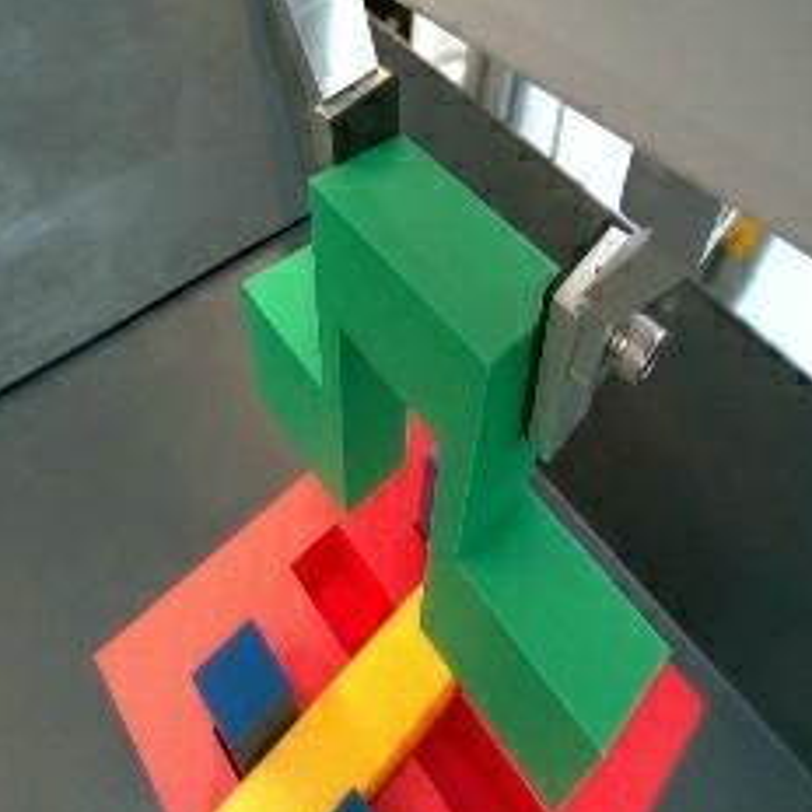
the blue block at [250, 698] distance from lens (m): 0.22
